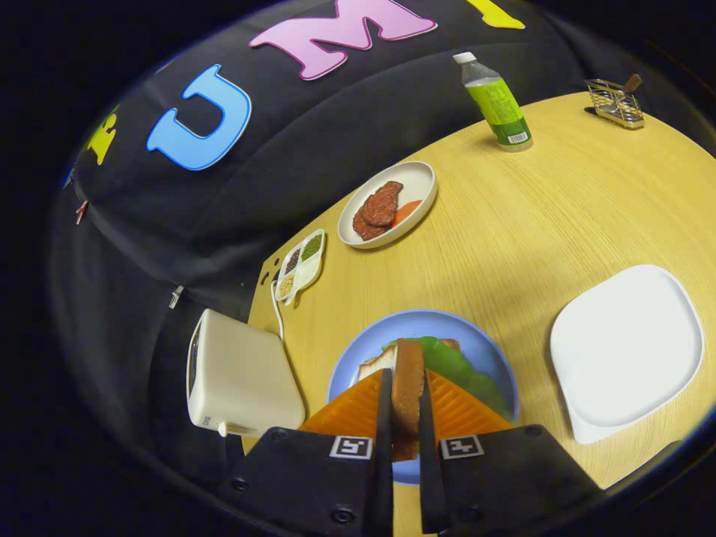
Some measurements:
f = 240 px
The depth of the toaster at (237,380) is 0.245 meters.
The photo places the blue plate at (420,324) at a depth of 0.224 meters.
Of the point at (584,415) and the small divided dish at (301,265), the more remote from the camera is the small divided dish at (301,265).
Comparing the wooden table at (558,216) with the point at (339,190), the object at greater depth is the point at (339,190).
